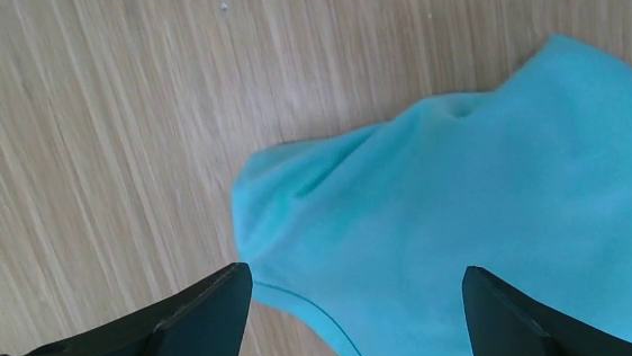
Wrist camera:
how far is the mint cloth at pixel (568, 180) away from the gripper tips
No need to be exact. Tell me briefly.
roughly 105 mm
